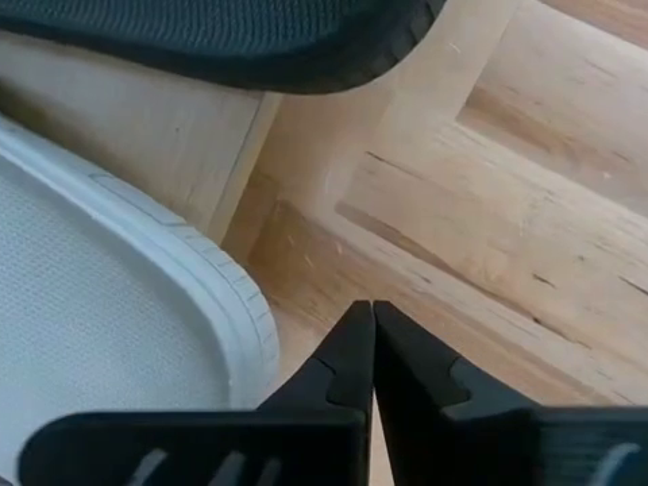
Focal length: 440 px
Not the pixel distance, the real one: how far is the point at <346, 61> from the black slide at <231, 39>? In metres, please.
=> Roughly 0.02 metres in a straight line.
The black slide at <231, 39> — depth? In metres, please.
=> 0.08 metres from the camera.
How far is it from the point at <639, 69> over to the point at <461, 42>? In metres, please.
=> It's about 0.06 metres.
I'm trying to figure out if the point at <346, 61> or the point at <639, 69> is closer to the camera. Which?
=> The point at <346, 61> is closer.
